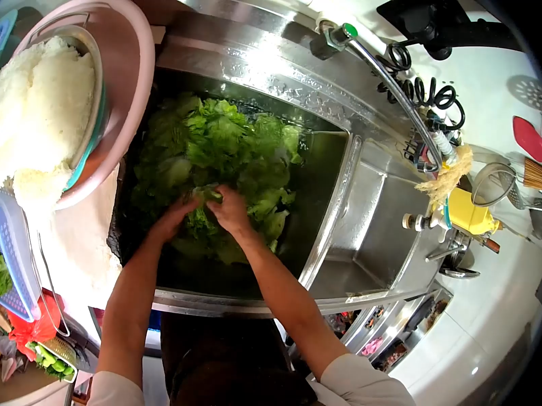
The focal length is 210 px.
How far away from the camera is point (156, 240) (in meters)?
0.401

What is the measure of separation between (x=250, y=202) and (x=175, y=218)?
0.723 feet

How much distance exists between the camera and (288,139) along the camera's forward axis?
588mm

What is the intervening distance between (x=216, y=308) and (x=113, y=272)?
0.849 ft

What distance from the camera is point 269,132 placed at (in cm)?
53.5

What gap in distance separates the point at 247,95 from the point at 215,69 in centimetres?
19.5

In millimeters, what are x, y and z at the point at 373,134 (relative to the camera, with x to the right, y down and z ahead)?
(258, -167, 451)

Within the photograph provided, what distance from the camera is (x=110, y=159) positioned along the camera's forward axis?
0.594 ft

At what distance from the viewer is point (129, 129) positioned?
7.12 inches

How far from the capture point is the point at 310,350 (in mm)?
282

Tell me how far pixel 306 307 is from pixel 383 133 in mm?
445

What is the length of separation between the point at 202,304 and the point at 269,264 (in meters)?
0.194

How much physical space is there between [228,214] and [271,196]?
175mm

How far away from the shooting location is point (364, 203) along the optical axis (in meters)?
0.887

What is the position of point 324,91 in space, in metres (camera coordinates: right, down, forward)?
(0.116, -0.225, 0.370)

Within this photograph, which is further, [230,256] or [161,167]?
[230,256]

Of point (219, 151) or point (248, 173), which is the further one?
point (248, 173)

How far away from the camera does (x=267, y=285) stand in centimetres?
40.7

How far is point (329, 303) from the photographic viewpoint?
592mm

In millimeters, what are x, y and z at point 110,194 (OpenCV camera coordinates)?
(-278, -16, 284)

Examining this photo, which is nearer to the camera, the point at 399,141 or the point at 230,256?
the point at 399,141
